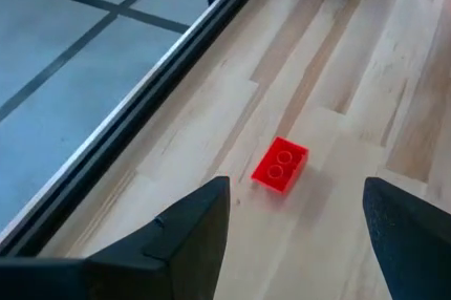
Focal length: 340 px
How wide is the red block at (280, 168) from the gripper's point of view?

3 cm.

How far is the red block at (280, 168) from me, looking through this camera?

29 cm.

